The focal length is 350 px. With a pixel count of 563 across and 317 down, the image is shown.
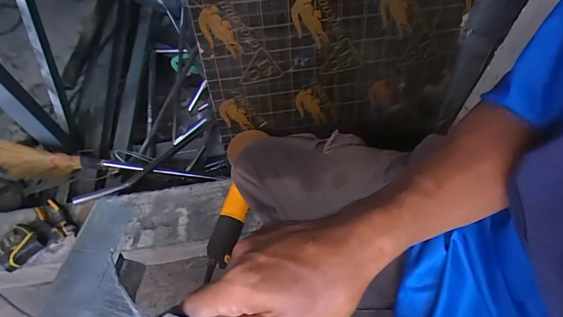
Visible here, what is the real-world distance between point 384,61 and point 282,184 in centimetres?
40.5

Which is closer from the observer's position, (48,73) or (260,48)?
(260,48)

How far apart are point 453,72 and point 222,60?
0.534 metres

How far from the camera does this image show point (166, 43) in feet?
4.564

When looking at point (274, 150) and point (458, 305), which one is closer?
point (458, 305)

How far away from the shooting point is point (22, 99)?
0.848 metres

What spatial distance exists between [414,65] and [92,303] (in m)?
0.748

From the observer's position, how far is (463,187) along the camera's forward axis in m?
0.250

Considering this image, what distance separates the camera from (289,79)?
761mm

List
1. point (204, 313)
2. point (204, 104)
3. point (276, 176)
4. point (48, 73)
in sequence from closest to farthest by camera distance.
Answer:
point (204, 313) < point (276, 176) < point (48, 73) < point (204, 104)

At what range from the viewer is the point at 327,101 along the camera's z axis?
0.815m

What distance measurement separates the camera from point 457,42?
75.6 centimetres

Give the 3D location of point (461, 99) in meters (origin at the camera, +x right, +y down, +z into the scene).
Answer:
(0.467, -0.153, 0.906)

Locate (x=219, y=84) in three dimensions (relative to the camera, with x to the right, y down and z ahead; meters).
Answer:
(-0.130, -0.156, 0.743)

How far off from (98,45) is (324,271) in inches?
56.10

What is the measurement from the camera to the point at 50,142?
3.158 ft

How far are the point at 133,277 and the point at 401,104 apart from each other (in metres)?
0.688

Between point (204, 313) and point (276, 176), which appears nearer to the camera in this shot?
point (204, 313)

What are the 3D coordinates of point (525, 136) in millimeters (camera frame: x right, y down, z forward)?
(180, -16, 259)

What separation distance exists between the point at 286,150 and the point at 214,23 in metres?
0.287

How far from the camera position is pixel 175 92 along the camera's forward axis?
1.250 meters

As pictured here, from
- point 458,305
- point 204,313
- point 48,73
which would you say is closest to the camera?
point 204,313

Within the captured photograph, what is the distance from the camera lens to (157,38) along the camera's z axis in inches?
54.29
